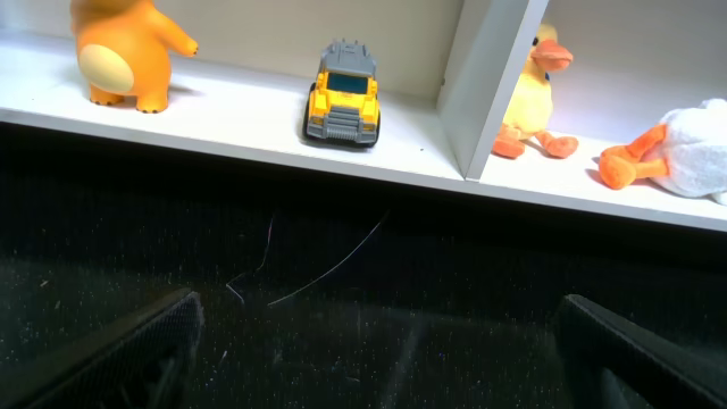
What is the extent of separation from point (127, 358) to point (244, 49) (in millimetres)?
447

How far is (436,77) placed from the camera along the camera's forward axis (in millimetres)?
462

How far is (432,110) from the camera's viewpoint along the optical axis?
436 mm

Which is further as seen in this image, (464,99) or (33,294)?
(464,99)

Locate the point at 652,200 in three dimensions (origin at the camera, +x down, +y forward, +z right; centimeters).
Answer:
(-0.4, 33.5, 27.2)

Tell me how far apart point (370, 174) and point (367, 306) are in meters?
0.107

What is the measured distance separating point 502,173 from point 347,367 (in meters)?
0.212

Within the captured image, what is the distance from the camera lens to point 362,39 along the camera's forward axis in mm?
439

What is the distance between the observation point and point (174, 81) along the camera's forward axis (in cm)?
38.5

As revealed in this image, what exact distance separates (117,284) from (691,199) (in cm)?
50.8

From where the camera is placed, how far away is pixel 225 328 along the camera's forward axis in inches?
10.14

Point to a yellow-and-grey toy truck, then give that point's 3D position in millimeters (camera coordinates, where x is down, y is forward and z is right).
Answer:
[344,93], at (-93, 309, -11)

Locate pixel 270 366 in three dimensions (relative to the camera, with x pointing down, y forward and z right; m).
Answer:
(0.106, 0.239, -0.057)

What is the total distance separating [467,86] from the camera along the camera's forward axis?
1.130 ft

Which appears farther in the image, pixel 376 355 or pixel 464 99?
pixel 464 99

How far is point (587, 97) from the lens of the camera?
0.426 meters

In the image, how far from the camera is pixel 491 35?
300 mm

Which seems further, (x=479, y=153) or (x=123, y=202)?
(x=123, y=202)
